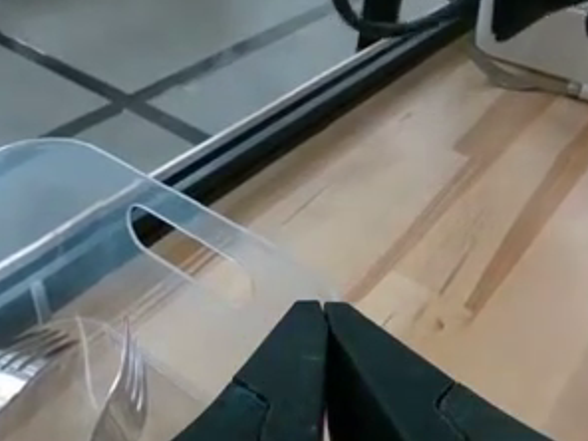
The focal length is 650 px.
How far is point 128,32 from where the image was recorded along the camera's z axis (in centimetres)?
261.2

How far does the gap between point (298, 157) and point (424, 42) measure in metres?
0.170

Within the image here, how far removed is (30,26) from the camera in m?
2.590

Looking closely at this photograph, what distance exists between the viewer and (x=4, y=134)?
6.464 feet

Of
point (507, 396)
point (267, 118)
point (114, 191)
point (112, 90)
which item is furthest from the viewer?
point (112, 90)

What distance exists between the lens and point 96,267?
0.279 m

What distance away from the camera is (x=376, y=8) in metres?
0.566

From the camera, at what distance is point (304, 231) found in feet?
1.053

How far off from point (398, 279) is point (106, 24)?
263.5 centimetres

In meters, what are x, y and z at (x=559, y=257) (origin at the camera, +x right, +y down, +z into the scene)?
(0.129, 0.018, 0.320)

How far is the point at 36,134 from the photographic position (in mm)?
1982

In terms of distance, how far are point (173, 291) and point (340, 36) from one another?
8.371 feet

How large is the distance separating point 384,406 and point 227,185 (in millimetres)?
277

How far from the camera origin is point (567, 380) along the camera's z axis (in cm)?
26.1

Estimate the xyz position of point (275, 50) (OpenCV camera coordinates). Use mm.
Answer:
(-78, -674, 2555)

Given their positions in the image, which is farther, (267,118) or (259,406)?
(267,118)

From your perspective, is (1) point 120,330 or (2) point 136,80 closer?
(1) point 120,330

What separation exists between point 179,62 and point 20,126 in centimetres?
67.3

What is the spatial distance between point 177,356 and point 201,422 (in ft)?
0.643

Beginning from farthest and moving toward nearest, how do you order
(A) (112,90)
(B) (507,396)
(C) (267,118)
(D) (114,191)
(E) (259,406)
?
1. (A) (112,90)
2. (C) (267,118)
3. (B) (507,396)
4. (D) (114,191)
5. (E) (259,406)

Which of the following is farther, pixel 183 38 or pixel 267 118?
pixel 183 38

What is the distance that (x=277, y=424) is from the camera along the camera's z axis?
0.064 metres

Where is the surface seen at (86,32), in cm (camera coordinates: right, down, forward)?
(-85.0, -76.7, 258.9)
